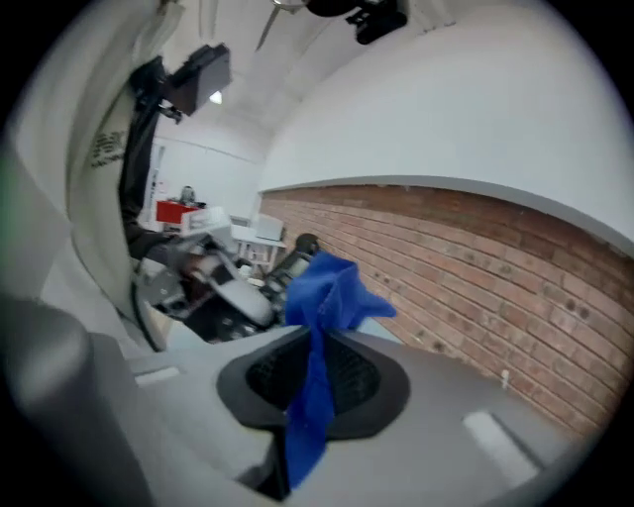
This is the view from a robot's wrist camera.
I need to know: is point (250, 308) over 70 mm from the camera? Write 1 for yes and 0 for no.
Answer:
1
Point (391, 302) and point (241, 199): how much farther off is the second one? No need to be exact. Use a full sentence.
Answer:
The distance from the camera to point (241, 199) exceeds that to point (391, 302) by 2637 mm.
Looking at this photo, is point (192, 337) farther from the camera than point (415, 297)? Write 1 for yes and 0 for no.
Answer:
0
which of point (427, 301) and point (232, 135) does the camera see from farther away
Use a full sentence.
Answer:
Of the pair point (427, 301) and point (232, 135), the one farther out is point (232, 135).
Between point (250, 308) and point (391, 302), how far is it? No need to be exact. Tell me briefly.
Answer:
Straight-line distance, point (391, 302) to point (250, 308): 690 mm.
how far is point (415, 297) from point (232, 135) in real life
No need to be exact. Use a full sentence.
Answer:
A string stretched from point (232, 135) to point (415, 297) would measure 4491 mm.
